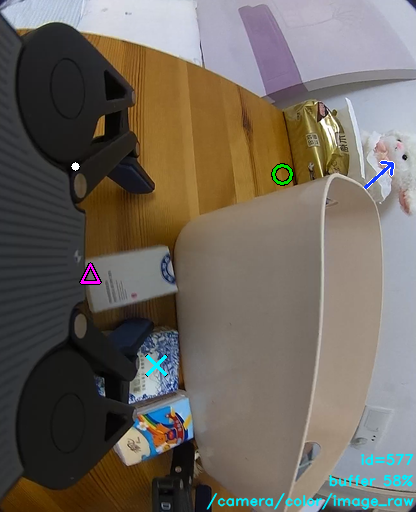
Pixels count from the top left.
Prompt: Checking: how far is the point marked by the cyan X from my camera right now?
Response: 14.2 centimeters

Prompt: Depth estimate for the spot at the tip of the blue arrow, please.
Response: 28.8 centimeters

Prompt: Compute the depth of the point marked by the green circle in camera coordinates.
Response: 29.4 centimeters

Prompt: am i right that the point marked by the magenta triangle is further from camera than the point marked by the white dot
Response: yes

